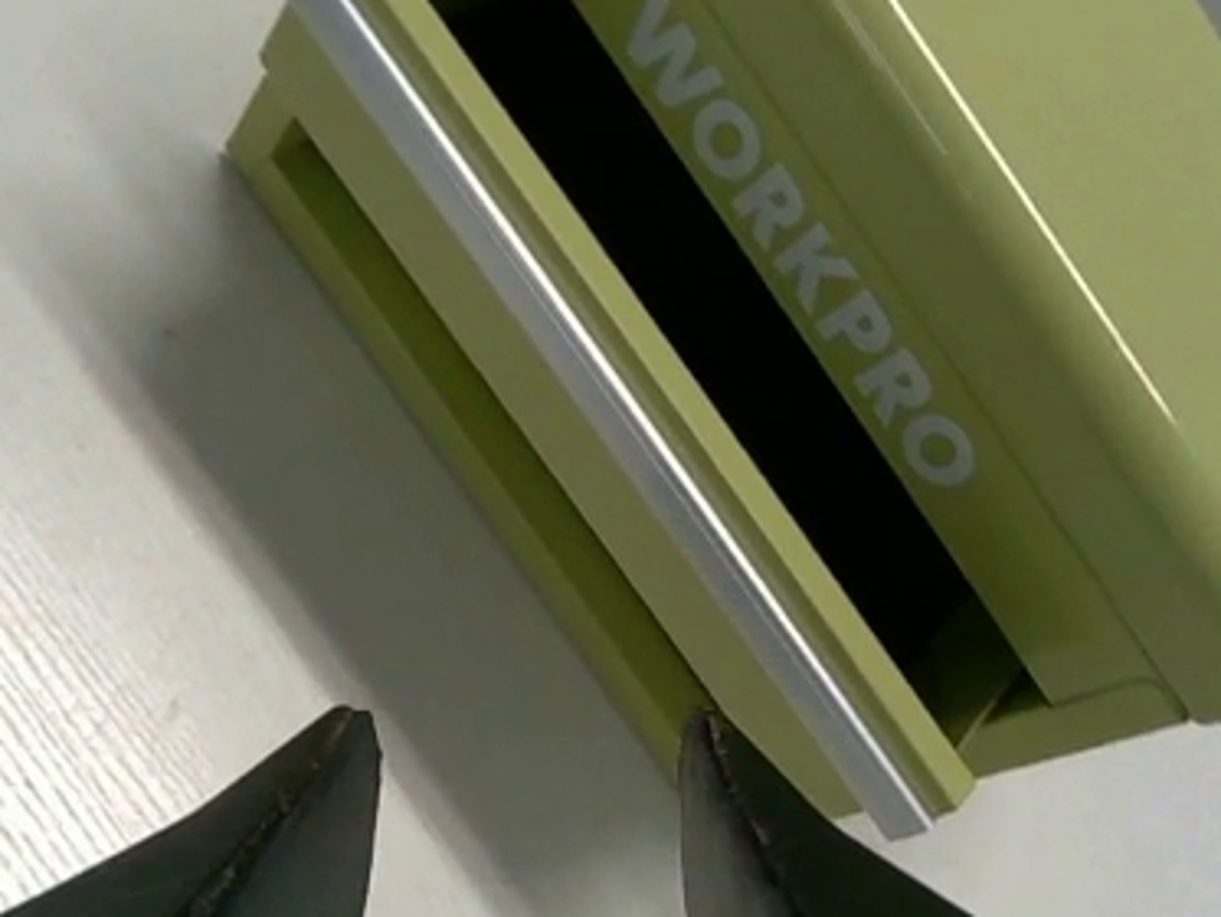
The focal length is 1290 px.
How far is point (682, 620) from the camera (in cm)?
33.4
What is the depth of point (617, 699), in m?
0.421
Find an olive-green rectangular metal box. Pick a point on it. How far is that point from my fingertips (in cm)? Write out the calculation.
Where the fingertips would meet: pixel (525, 742), depth ≈ 14.9 cm
Olive-green rectangular metal box: pixel (787, 178), depth ≈ 28.3 cm
Ahead = object depth - fingertip depth = 28.3 - 14.9 = 13.4 cm
Right of the fingertips ≈ 5.2 cm
Down from the fingertips ≈ -10.9 cm
Distance = √(ahead² + right² + down²) = √(13.4² + 5.2² + (-10.9)²) = 18.0 cm
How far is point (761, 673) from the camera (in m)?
0.321
